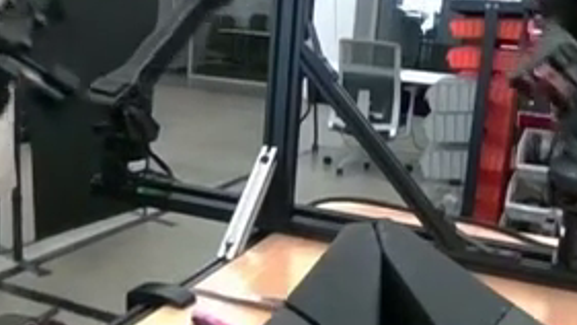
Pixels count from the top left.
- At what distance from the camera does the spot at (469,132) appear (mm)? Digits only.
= 2465
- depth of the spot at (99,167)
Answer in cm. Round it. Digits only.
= 87
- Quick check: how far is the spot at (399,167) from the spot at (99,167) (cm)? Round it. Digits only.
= 39
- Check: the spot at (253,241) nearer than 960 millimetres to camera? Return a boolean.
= true
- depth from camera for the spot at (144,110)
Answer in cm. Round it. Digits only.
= 83
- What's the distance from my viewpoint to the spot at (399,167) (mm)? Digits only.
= 724
